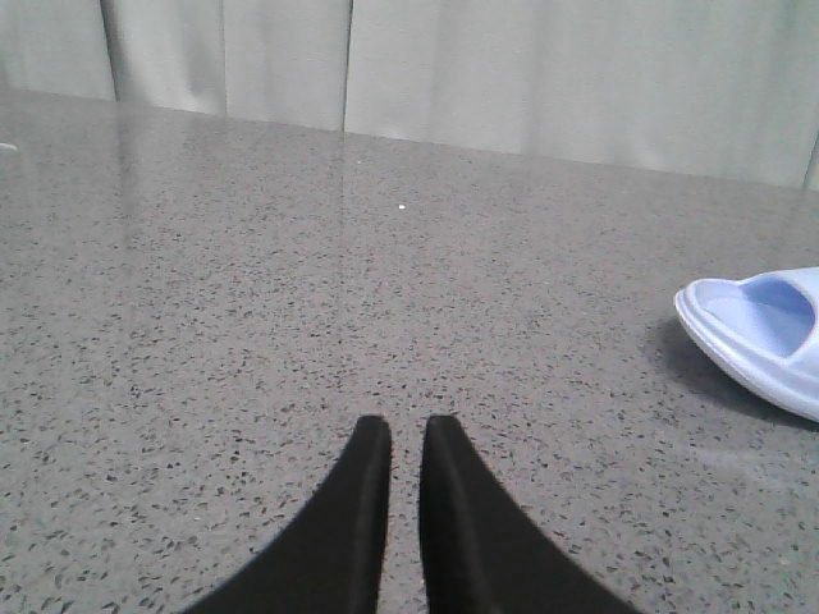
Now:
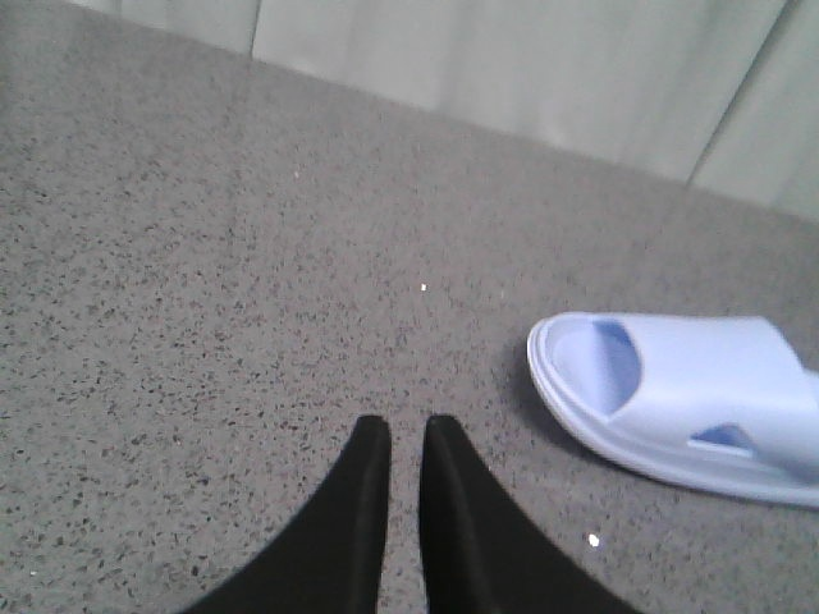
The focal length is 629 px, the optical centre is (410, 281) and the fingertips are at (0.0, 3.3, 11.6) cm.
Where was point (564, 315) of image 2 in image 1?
[707, 279]
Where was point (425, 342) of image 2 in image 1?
[559, 325]
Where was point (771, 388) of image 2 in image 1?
out of view
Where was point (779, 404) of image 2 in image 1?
out of view
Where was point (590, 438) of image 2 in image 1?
[770, 386]
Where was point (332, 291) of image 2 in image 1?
[454, 289]
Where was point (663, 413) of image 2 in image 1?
out of view
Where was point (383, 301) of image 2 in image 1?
[507, 295]
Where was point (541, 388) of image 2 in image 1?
[702, 339]
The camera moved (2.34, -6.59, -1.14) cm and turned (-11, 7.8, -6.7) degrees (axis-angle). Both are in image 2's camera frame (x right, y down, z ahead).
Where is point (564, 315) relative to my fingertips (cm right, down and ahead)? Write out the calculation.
Match in image 1: (707, 279)
Lens distortion: small
With the camera's turn undone = (707, 279) rotated by (11, -7.8, 6.7) degrees = (616, 189)
Shift in y = 189 − 315 = -126 px
Pixels from centre = 189 − 281 = -92 px
Depth = (focal length × move down − pixels from centre × move ahead) / shift = (629 × (-6.59) − (-92) × (-1.14)) / (-126) = (-4145.11 − 104.88) / (-126) = -4249.99 / (-126) = 33.7 cm
Right of the camera = (x − centre x) × depth / focal length = (564 − 410) × 33.7 / 629 = 8.3 cm
Down from the camera = (y − centre y) × depth / focal length = (315 − 281) × 33.7 / 629 = 1.8 cm
Offset = (right, down, depth) − fingertips = (8.3, 1.8, 33.7) − (0.0, 3.3, 11.6) = (8.3, -1.5, 22.1) cm
If I closed now, would that point be between the fingertips? no
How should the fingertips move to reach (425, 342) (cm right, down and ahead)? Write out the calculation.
Match in image 1: (559, 325)
Lens distortion: small
With the camera's turn undone = (559, 325) rotated by (11, -7.8, 6.7) degrees = (472, 216)
Shift in y = 216 − 342 = -126 px
Pixels from centre = 216 − 281 = -65 px
Depth = (focal length × move down − pixels from centre × move ahead) / shift = (629 × (-6.59) − (-65) × (-1.14)) / (-126) = (-4145.11 − 74.1) / (-126) = -4219.21 / (-126) = 33.5 cm
Right of the camera = (x − centre x) × depth / focal length = (425 − 410) × 33.5 / 629 = 0.8 cm
Down from the camera = (y − centre y) × depth / focal length = (342 − 281) × 33.5 / 629 = 3.2 cm
Offset = (right, down, depth) − fingertips = (0.8, 3.2, 33.5) − (0.0, 3.3, 11.6) = (0.8, -0.1, 21.9) cm
If I closed now, would that point be between the fingertips? no
